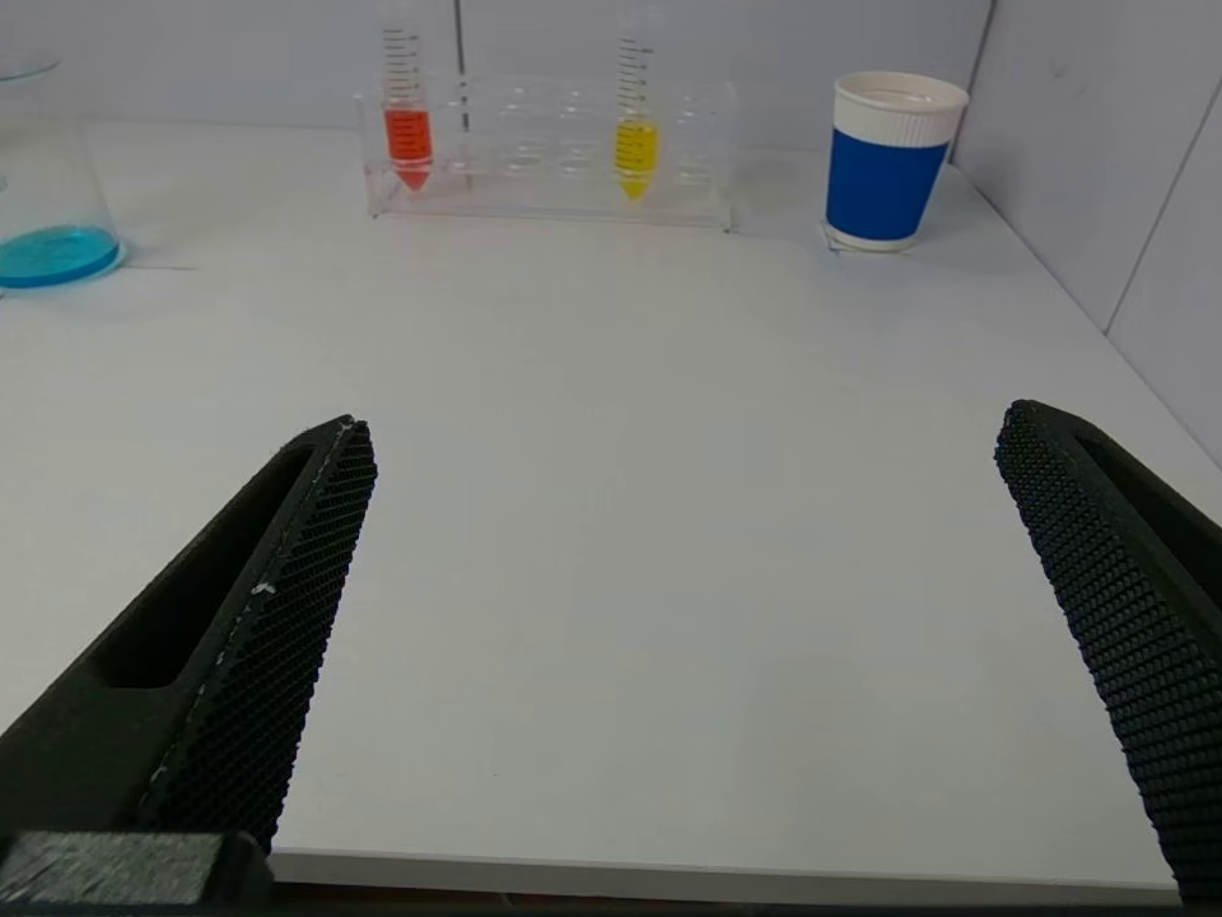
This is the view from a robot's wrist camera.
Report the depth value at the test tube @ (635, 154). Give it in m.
0.52 m

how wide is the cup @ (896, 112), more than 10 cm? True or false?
False

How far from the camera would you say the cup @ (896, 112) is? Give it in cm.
46 cm

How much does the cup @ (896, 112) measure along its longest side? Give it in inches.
4 in

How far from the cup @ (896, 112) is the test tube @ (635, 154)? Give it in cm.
16 cm

